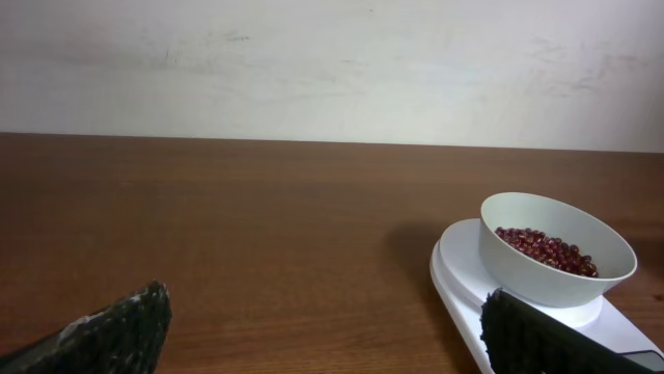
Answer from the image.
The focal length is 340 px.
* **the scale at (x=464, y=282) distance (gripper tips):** 23.4 centimetres
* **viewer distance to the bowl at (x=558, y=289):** 25.1 centimetres
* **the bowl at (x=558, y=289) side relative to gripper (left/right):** right
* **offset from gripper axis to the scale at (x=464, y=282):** 11.5 centimetres to the right, 13.0 centimetres down
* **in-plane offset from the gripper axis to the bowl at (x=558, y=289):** 17.1 centimetres to the right, 10.7 centimetres down
